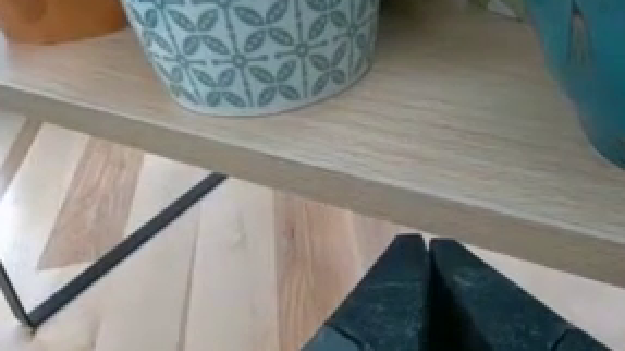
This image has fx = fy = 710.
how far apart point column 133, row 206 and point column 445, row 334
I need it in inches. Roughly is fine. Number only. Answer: 15
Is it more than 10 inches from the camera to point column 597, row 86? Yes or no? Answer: No.
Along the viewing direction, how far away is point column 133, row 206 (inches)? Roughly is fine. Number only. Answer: 17
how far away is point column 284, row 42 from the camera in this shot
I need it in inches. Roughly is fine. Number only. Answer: 6
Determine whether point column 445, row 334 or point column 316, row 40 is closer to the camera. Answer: point column 445, row 334
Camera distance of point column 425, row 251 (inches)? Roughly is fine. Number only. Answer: 4
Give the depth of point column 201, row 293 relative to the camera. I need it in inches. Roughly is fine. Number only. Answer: 14
